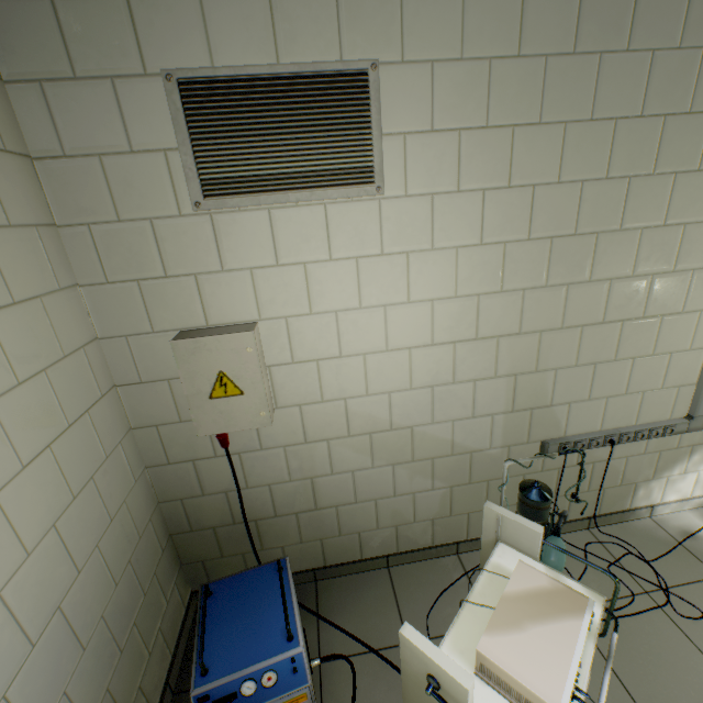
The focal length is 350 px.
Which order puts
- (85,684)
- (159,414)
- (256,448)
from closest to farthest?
(85,684) < (159,414) < (256,448)

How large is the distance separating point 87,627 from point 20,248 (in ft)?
4.75

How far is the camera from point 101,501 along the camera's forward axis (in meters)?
1.53

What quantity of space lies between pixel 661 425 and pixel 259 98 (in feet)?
9.68

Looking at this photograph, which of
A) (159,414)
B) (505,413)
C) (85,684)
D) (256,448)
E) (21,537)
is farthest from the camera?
(505,413)

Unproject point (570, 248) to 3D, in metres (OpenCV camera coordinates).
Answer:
(1.13, -0.53, 1.82)

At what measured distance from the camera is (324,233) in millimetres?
1624

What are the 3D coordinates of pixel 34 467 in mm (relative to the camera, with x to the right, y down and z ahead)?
(-1089, 398, 1208)

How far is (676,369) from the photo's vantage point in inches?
86.3

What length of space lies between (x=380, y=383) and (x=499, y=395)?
73 cm

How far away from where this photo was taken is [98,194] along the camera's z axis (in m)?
1.45

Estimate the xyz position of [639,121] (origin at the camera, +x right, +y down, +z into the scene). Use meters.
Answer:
(1.34, -1.07, 1.64)

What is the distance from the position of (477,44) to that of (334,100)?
0.63 metres

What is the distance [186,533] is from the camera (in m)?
2.12

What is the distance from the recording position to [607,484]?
97.5 inches

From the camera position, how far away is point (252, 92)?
4.55 ft

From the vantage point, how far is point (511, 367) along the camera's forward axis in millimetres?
2021

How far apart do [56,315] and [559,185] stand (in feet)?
7.53

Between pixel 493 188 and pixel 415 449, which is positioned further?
pixel 415 449

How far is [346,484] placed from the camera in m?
2.16

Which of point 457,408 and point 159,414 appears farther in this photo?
point 457,408

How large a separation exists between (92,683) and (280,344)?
4.97ft

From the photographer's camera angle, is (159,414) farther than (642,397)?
No
